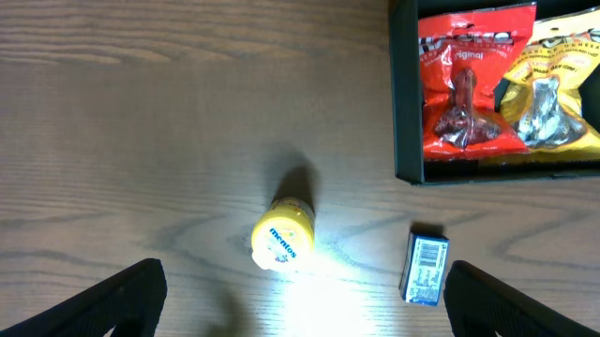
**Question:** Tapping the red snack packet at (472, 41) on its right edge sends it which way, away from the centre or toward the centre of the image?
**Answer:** toward the centre

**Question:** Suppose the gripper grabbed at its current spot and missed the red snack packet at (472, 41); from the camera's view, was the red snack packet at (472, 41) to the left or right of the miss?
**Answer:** right

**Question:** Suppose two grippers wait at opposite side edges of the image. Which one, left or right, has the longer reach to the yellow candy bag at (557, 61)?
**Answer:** left

